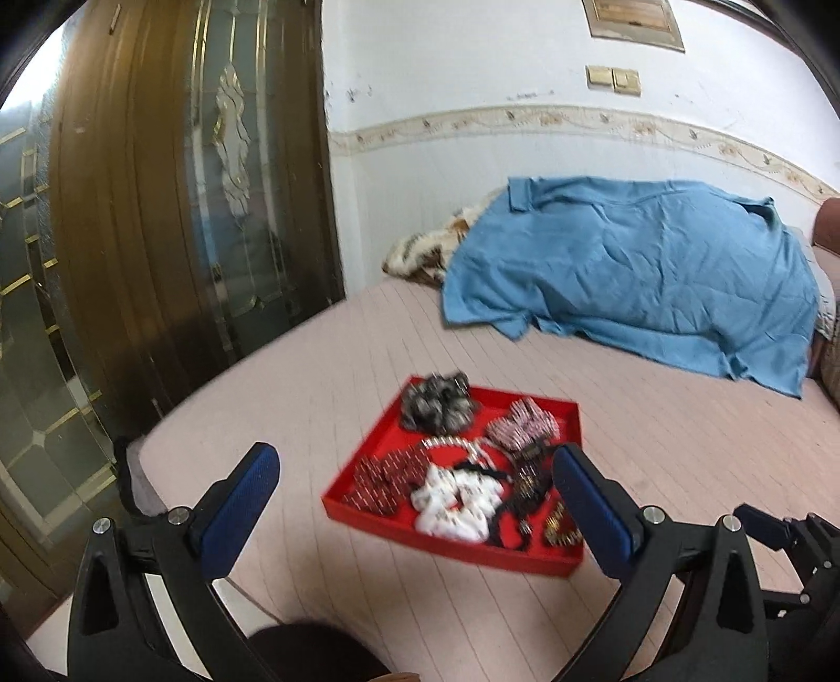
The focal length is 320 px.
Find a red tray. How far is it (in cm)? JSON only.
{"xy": [363, 516], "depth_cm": 24.9}
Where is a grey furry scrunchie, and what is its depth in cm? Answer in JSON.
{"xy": [438, 404], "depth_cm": 37.6}
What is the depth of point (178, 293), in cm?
69.5
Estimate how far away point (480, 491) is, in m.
0.271
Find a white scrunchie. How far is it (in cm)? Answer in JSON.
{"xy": [457, 506], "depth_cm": 26.9}
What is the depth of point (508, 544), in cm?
24.5
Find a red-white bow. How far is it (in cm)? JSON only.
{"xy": [519, 428], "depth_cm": 34.7}
